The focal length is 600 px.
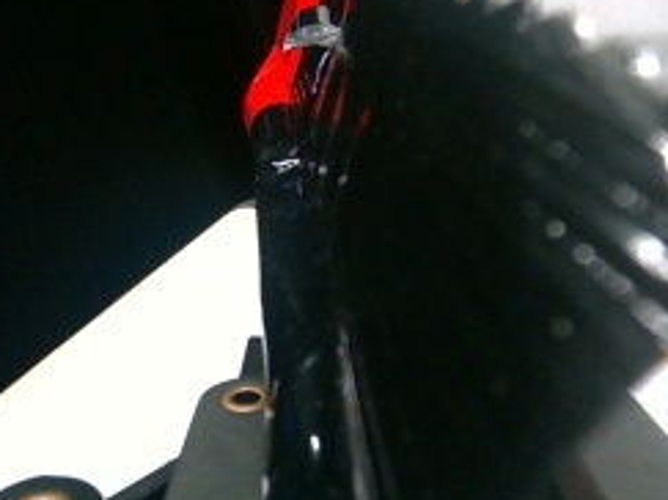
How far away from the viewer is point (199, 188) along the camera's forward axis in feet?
5.02

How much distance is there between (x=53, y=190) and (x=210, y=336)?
895 mm

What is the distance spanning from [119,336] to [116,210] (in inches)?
34.69

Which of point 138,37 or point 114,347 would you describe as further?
point 138,37

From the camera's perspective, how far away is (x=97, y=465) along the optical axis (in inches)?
16.89

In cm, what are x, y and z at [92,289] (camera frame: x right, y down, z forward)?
(-55.2, 9.2, 135.4)

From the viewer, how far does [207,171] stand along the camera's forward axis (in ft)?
5.05

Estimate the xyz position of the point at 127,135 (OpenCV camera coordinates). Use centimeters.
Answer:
(-46.7, -25.7, 135.5)

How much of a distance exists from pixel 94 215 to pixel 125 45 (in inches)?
14.93

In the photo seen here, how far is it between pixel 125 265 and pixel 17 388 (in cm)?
90.6

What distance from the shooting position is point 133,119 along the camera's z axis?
135.9 centimetres

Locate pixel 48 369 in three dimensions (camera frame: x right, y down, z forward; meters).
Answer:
(-0.263, 0.110, 0.542)

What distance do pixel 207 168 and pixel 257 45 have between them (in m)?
0.33

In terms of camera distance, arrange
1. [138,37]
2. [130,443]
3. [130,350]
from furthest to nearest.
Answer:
[138,37] > [130,350] > [130,443]

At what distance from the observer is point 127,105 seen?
134.2cm

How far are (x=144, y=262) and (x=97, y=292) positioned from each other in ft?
0.44

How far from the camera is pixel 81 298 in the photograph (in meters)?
1.34

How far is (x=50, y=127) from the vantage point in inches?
48.10

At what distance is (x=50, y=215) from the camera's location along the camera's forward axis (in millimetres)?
1251

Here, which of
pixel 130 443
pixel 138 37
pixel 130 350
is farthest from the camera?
pixel 138 37

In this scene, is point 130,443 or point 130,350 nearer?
point 130,443

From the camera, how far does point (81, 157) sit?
1.28m
